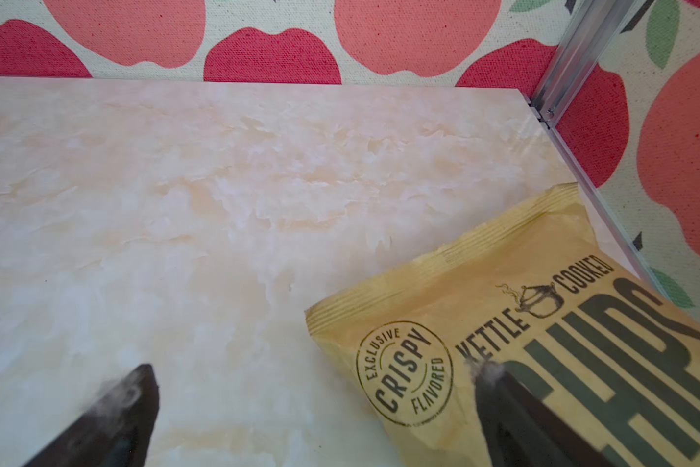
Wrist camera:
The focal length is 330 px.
> Robot, is the yellow chips bag at (553, 344) under 9.7 in from your finger tips?
Yep.
